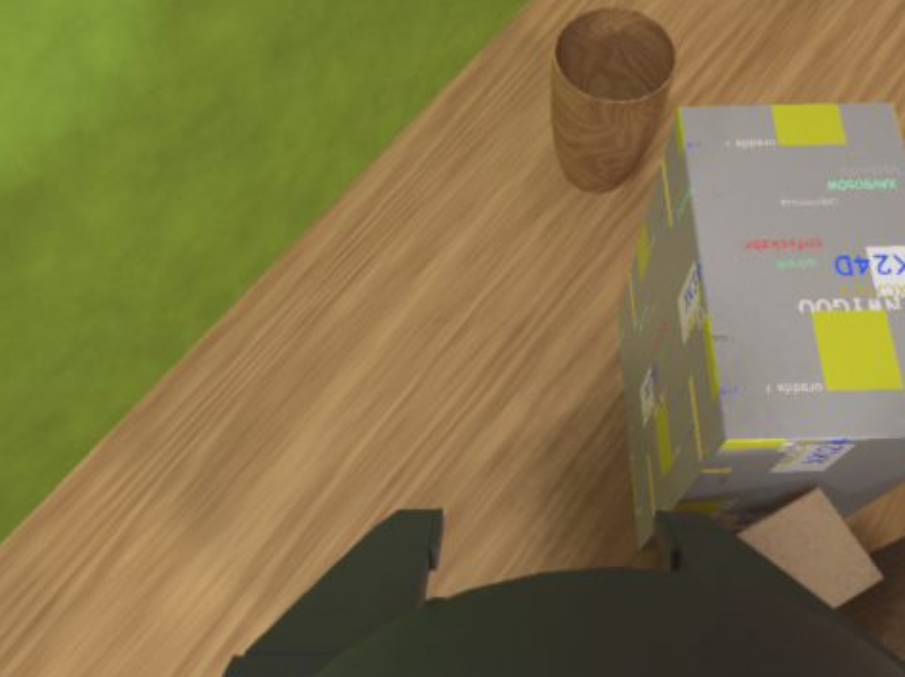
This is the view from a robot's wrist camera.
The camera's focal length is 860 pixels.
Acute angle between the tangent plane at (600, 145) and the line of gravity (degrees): 3°
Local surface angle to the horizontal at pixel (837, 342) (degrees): 0°
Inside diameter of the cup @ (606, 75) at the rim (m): 0.065 m
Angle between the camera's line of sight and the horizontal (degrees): 65°
